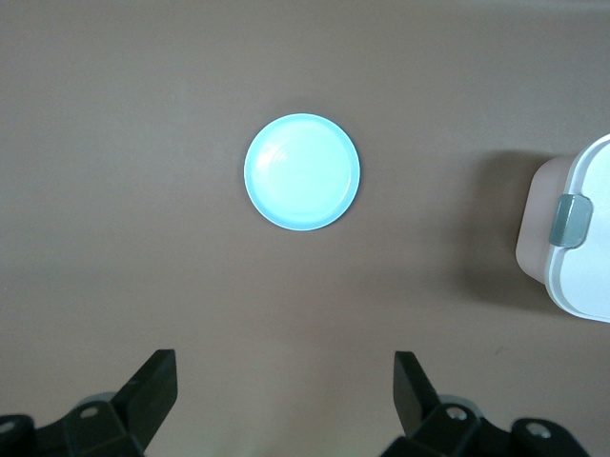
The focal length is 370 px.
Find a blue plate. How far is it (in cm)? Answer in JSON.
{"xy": [301, 168], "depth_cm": 60.3}
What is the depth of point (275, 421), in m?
0.677
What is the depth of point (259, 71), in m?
0.590
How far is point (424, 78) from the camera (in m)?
0.579
